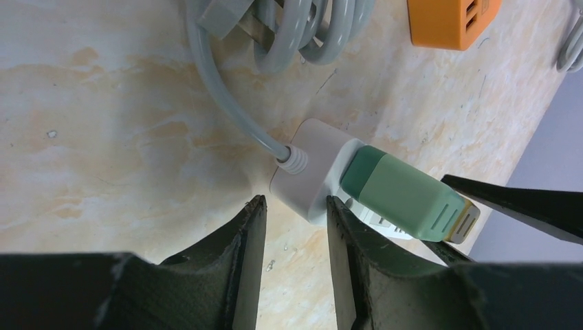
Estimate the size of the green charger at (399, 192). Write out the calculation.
True span ≈ 5.3 cm
Opposite edges: (350, 164), (453, 224)
Span in the image = √((453 − 350)² + (224 − 164)²) = 119 px
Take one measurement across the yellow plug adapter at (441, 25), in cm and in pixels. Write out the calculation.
True span ≈ 4.7 cm
Opposite edges: (410, 25), (487, 25)
Span in the image = 487 − 410 = 77 px
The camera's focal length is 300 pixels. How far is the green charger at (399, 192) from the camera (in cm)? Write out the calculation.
Distance from the camera = focal length × true span / span in the image = 300 × 5.3 / 119 = 13.4 cm
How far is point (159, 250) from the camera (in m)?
0.134
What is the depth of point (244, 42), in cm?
11.9
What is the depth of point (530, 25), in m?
0.315
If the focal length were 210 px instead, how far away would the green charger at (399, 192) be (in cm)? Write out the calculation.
Distance from the camera = focal length × true span / span in the image = 210 × 5.3 / 119 = 9.4 cm
